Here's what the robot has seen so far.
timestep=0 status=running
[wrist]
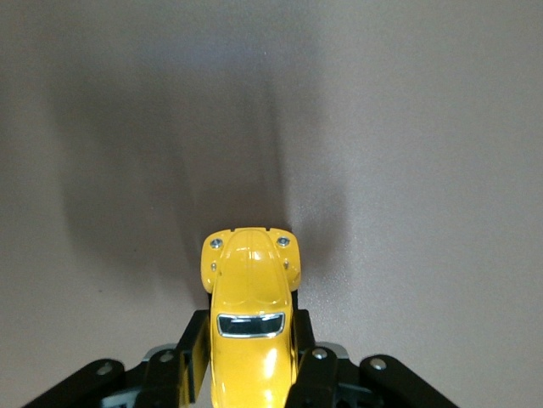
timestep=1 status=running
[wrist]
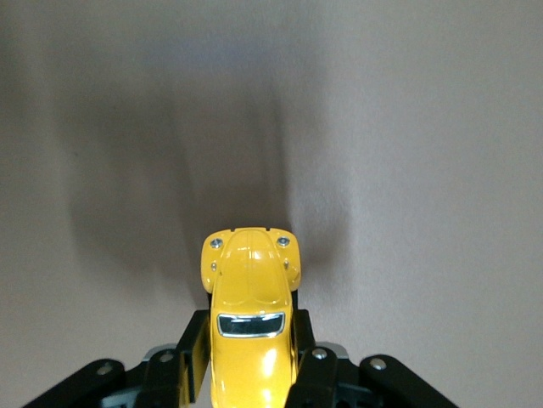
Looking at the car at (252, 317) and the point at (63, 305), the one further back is the point at (63, 305).
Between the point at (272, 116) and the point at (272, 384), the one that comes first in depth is the point at (272, 384).
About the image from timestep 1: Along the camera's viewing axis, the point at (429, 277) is 0.172 m out.
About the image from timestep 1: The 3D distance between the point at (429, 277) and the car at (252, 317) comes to 0.101 m.
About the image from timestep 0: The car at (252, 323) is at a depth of 0.124 m.
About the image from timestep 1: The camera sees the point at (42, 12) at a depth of 0.151 m.
